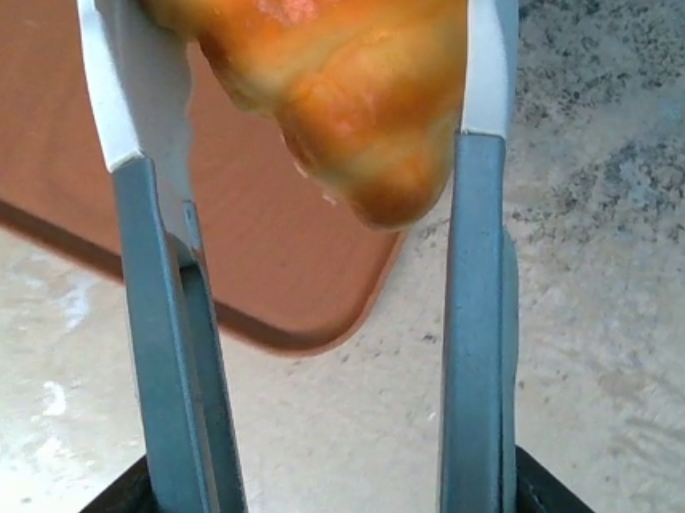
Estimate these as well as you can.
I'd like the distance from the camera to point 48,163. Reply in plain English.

The camera is 27.1 cm from point 48,163.

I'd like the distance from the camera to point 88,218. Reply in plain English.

The camera is 27.1 cm from point 88,218.

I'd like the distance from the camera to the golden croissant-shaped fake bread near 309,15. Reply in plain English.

The camera is 10.6 cm from the golden croissant-shaped fake bread near 309,15.

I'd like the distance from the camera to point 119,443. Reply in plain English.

The camera is 26.9 cm from point 119,443.

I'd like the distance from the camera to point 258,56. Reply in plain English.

The camera is 11.0 cm from point 258,56.

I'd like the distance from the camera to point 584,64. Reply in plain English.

The camera is 28.5 cm from point 584,64.

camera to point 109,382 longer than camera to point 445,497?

Yes

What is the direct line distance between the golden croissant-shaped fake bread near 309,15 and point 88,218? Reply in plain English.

That's roughly 19.7 cm.

